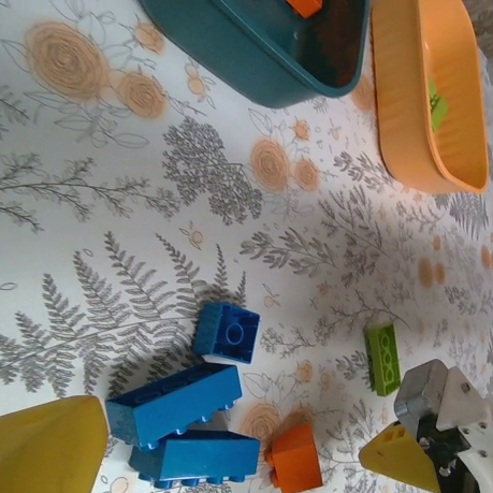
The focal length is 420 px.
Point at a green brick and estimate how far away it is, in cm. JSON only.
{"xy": [380, 338], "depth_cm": 39.0}
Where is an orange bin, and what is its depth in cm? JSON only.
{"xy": [437, 40], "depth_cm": 53.9}
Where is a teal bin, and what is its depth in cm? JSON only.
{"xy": [280, 58], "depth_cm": 24.5}
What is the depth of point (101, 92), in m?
0.230
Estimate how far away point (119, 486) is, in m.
0.215
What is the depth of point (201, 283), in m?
0.265
